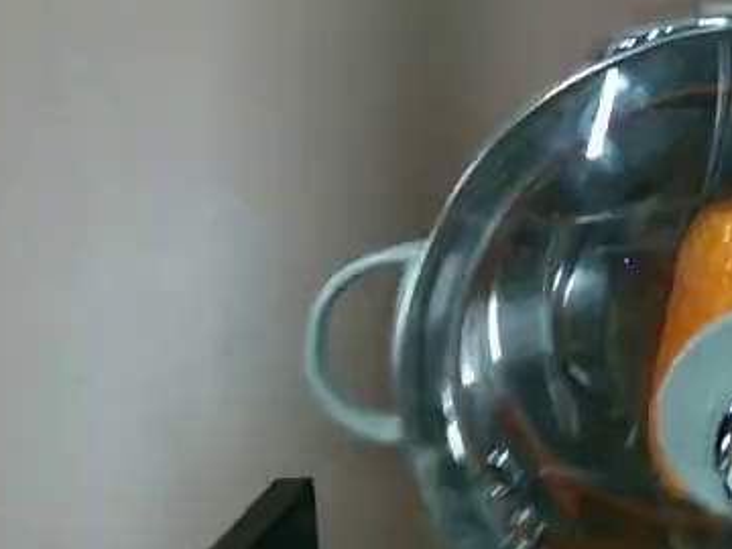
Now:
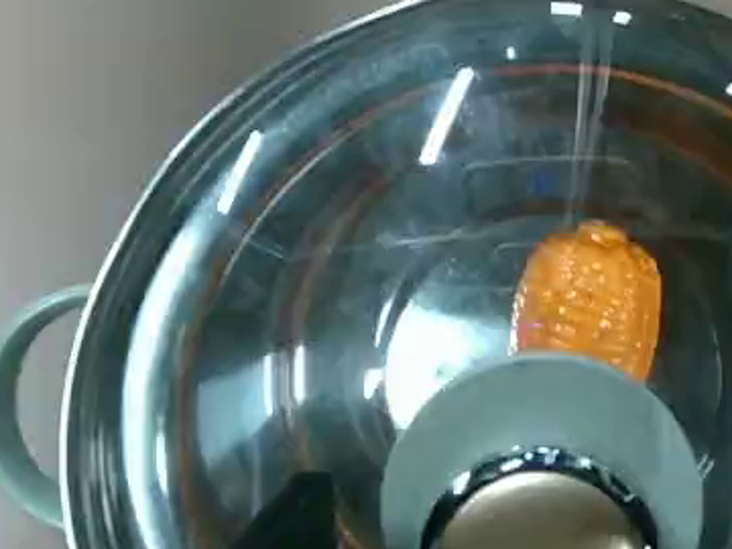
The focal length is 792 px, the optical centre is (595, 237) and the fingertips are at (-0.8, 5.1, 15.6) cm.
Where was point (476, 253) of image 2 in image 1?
[630, 222]
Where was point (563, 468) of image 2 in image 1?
out of view
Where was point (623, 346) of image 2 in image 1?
out of view
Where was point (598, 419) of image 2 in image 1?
out of view
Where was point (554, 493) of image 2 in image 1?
out of view
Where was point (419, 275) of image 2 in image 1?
[582, 243]
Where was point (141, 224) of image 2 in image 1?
[438, 237]
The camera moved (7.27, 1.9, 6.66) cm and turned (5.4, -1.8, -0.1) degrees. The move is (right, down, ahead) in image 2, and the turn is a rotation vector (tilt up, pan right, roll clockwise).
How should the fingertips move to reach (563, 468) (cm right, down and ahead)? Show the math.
In image 1: out of view, so can't triangulate
Depth ≈ 14.0 cm
Right of the camera = (x − centre x) × depth / focal length = (563 − 595) × 14.0 / 792 = -0.6 cm
Down from the camera = (y − centre y) × depth / focal length = (468 − 237) × 14.0 / 792 = 4.1 cm
Offset = (right, down, depth) − fingertips = (-0.6, 4.1, 14.0) − (-0.8, 5.1, 15.6) = (0.2, -1.0, -1.6) cm
Is that point where the fingertips would close? maybe
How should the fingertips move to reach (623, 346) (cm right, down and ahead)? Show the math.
In image 1: out of view, so can't triangulate
Depth ≈ 25.0 cm
Right of the camera = (x − centre x) × depth / focal length = (623 − 595) × 25.0 / 792 = 0.9 cm
Down from the camera = (y − centre y) × depth / focal length = (346 − 237) × 25.0 / 792 = 3.4 cm
Offset = (right, down, depth) − fingertips = (0.9, 3.4, 25.0) − (-0.8, 5.1, 15.6) = (1.7, -1.7, 9.4) cm
Is that point where the fingertips would close? no
